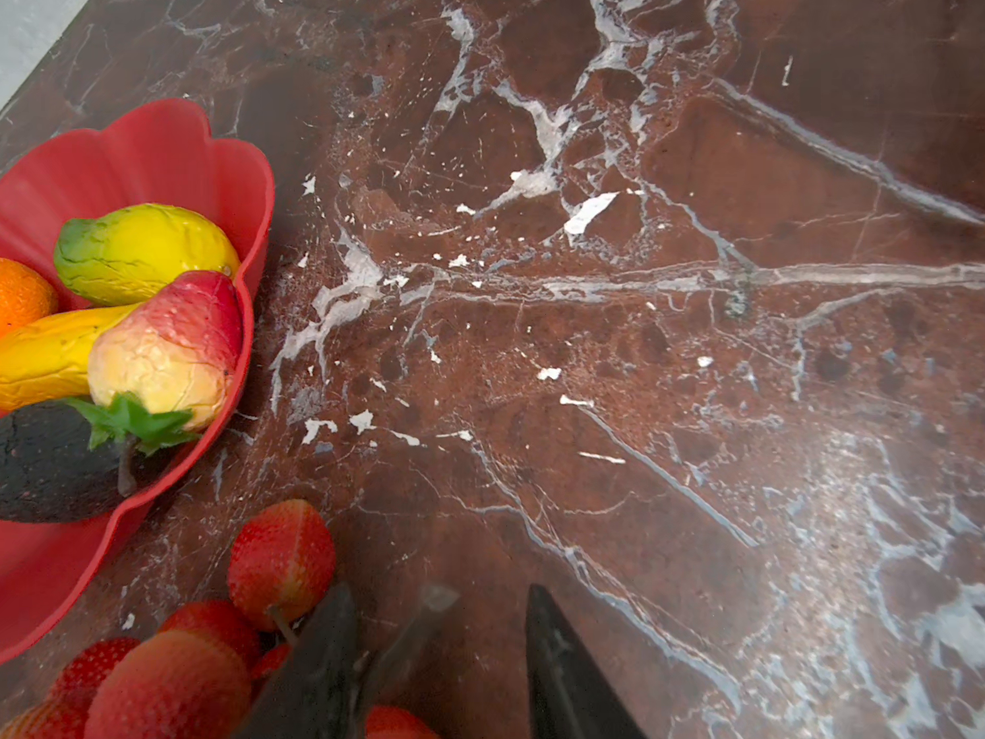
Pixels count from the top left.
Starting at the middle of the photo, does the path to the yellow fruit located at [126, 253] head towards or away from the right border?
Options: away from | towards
away from
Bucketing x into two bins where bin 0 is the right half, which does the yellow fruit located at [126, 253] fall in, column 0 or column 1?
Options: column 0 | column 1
column 1
